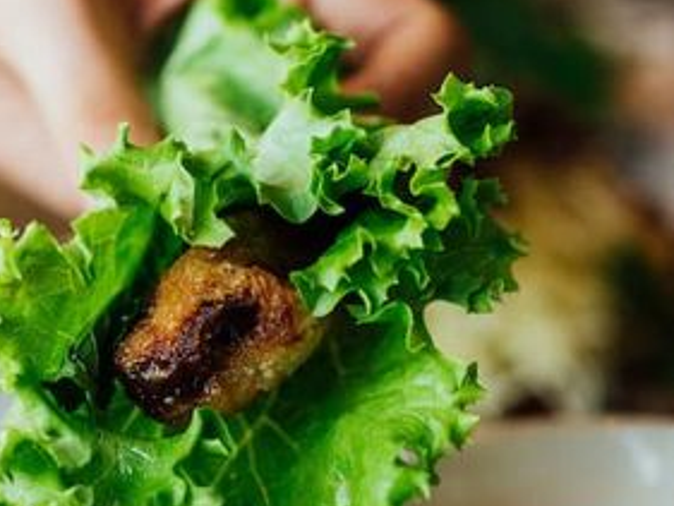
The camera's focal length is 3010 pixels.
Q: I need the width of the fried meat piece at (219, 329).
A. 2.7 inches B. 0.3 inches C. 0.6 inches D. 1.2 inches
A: D
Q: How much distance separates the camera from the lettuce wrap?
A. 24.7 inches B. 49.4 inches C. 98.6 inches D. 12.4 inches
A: A
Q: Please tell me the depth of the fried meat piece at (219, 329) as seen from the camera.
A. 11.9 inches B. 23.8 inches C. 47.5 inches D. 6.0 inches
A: B
